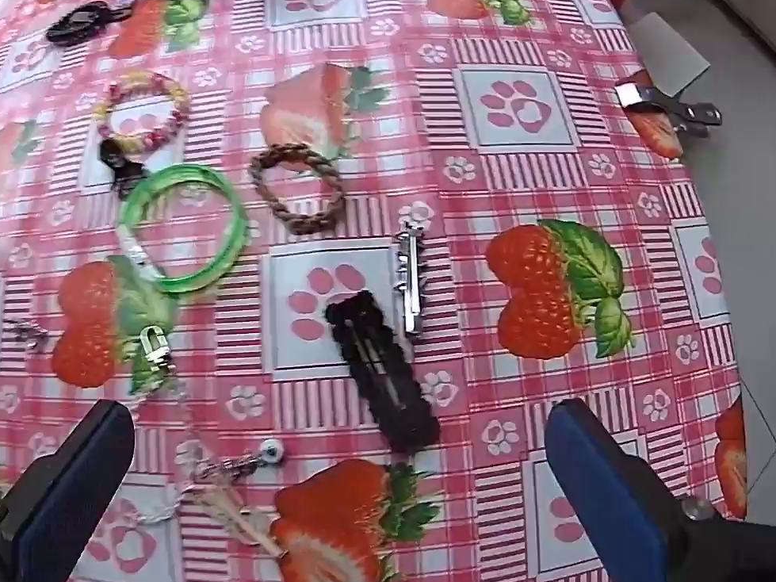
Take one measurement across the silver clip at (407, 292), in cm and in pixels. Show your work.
True size ~ 6.2 cm
Opposite edges: (407, 337), (409, 221)
Size in the image = sqrt((409 - 407)**2 + (337 - 221)**2) = 116 px
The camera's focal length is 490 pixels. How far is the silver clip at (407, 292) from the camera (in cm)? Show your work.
Distance = focal length * true size / size in the image = 490 * 6.2 / 116 = 26.2 cm
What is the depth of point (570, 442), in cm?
9.4
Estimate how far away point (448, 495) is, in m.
0.217
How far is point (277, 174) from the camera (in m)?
0.282
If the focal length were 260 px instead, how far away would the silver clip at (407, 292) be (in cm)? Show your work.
Distance = focal length * true size / size in the image = 260 * 6.2 / 116 = 13.9 cm
